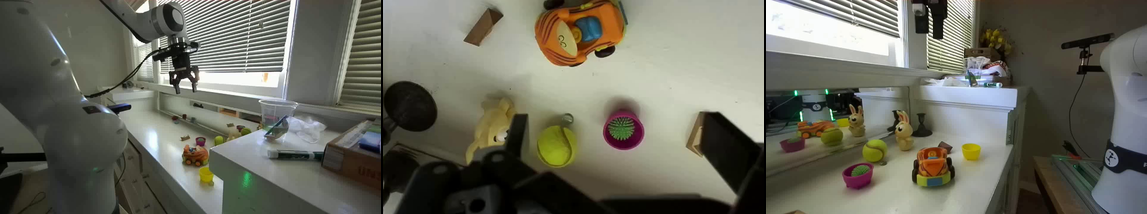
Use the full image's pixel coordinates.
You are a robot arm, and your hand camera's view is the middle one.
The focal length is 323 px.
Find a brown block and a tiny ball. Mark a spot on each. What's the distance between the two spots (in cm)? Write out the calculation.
Brown block: pixel (483, 27), depth ≈ 46.5 cm
Tiny ball: pixel (621, 128), depth ≈ 49.1 cm
Gap across the image ≈ 25.3 cm
Depth gap = 49.1 - 46.5 = 2.6 cm
Straight-line distance = √(gap across the image² + depth gap²) = √(25.3² + 2.6²) = 25.4 cm
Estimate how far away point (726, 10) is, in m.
0.42
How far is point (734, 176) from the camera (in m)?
0.13
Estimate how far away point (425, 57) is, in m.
0.52
